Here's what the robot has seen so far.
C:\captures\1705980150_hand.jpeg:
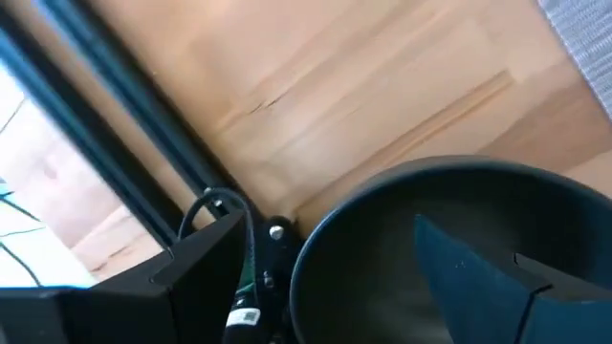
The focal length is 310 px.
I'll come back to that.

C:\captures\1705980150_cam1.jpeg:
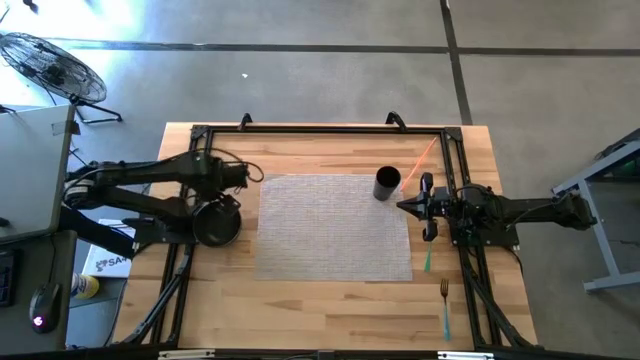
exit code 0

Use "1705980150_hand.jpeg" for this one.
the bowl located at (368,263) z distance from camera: 192 mm.
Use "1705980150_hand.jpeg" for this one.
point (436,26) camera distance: 177 mm.
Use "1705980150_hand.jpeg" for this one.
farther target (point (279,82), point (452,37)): Point (279,82).
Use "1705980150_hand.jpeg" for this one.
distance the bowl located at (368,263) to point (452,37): 142 mm.
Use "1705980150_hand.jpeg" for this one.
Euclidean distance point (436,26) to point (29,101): 295 mm.
